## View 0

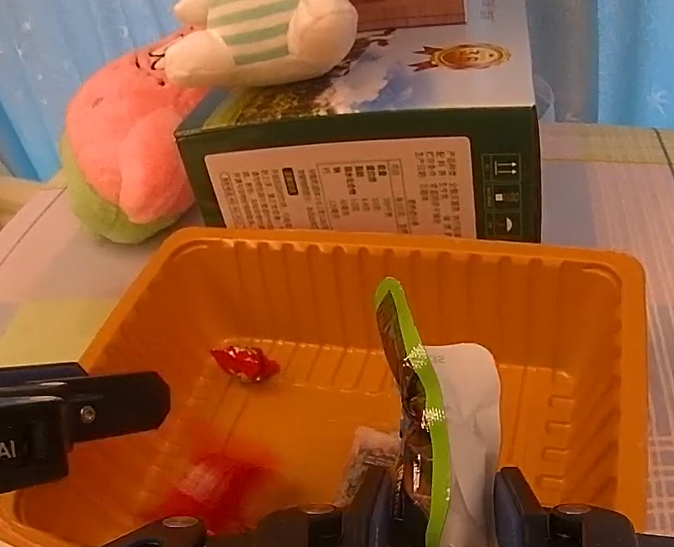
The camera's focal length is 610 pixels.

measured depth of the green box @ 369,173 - 33.2 centimeters.
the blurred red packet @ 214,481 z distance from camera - 29.3 centimeters.
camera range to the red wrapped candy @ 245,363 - 33.9 centimeters.
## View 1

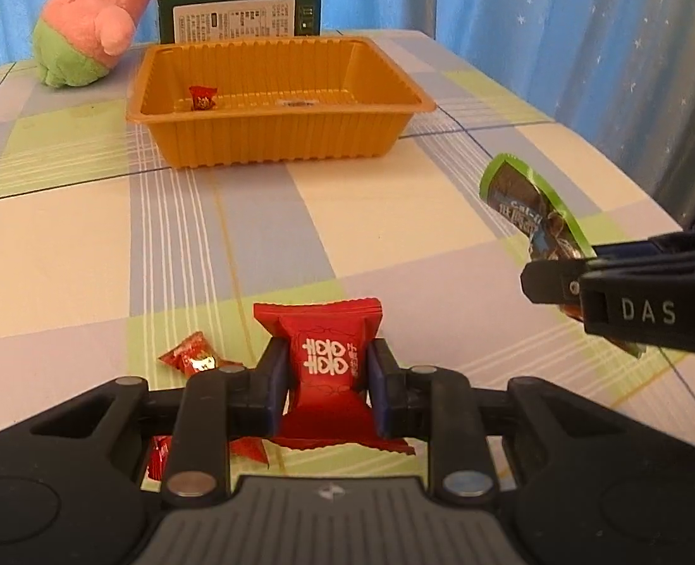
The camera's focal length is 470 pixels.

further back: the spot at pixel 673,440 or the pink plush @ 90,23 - The pink plush @ 90,23.
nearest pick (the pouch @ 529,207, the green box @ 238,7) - The pouch.
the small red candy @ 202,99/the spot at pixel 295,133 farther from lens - The small red candy @ 202,99.
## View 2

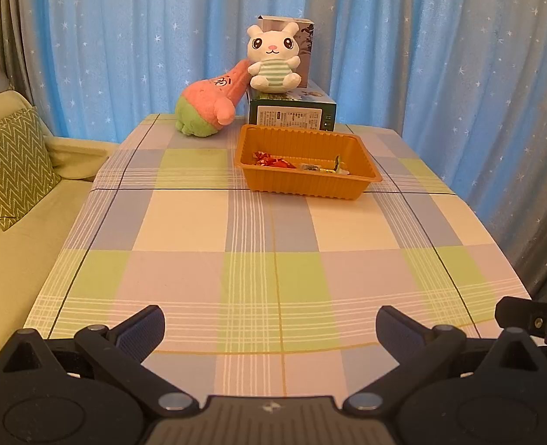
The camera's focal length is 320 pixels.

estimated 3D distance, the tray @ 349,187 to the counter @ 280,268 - 21.8 centimeters.
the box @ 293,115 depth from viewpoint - 72.0 centimeters.
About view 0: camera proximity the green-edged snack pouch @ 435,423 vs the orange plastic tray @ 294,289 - The green-edged snack pouch.
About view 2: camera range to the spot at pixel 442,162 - 103.5 centimeters.
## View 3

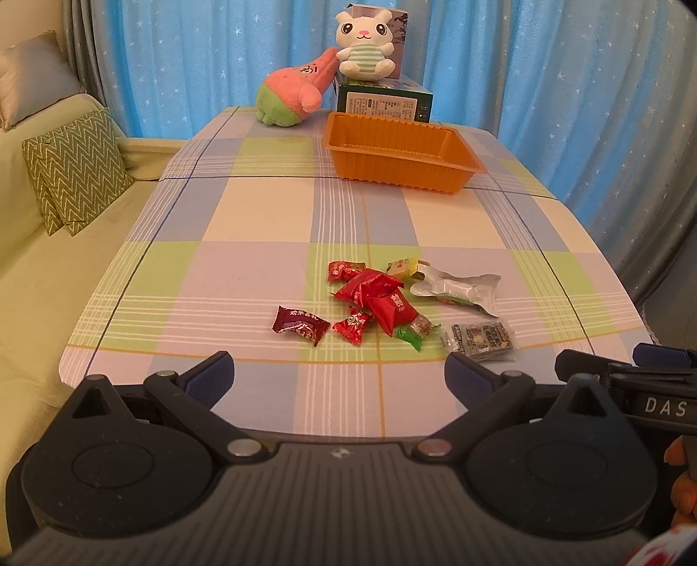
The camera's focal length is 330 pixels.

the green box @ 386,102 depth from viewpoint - 60.3 centimeters.
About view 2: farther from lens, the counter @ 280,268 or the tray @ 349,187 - The tray.
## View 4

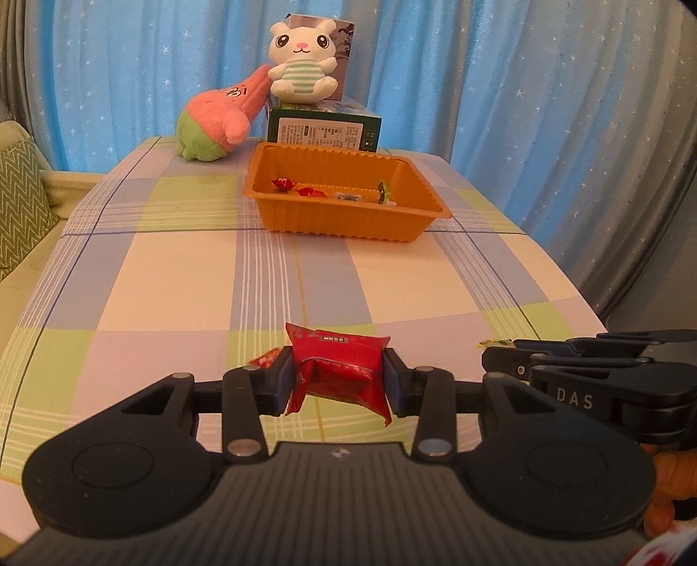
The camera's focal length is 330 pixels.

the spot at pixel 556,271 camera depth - 48.0 centimeters.
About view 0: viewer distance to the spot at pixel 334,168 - 33.5 centimeters.
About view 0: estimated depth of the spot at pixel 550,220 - 41.8 centimeters.
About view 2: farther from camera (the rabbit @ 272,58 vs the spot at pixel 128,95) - The spot at pixel 128,95.
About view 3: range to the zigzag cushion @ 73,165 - 79.9 centimeters.
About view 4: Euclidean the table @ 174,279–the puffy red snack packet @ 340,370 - 27.7 centimeters.
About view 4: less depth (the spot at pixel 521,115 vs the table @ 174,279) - The table @ 174,279.
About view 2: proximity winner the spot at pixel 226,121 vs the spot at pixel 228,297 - The spot at pixel 228,297.
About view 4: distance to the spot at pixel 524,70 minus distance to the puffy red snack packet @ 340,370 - 54.0 centimeters.
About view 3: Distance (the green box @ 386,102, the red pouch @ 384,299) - 48.4 centimeters.
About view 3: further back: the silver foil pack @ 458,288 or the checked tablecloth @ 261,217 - The checked tablecloth.
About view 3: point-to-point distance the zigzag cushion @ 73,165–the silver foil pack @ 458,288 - 121.6 centimeters.
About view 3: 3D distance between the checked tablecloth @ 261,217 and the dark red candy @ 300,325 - 20.5 centimeters.
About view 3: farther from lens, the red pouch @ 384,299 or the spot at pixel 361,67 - The spot at pixel 361,67.
